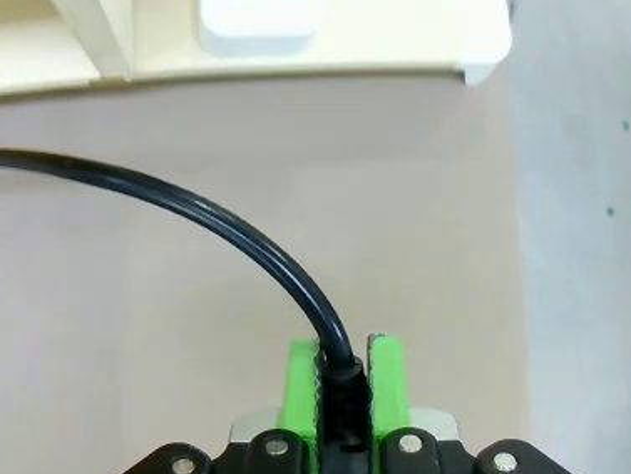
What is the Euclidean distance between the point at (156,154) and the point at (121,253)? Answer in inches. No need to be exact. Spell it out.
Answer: Three inches.
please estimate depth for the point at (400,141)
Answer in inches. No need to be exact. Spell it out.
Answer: Seventeen inches.
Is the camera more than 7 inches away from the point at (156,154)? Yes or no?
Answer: Yes.
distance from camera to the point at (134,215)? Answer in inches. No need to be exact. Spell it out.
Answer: Sixteen inches.
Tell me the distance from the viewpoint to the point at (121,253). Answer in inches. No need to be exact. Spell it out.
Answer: Sixteen inches.
